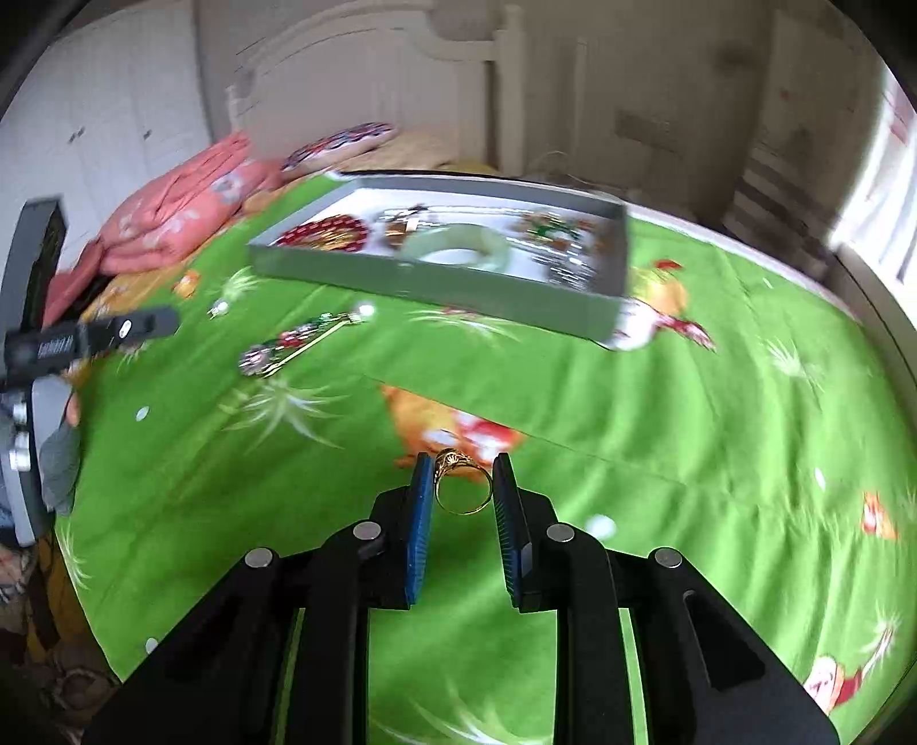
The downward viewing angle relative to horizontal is 47 degrees.
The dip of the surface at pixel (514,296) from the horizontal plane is 87 degrees.
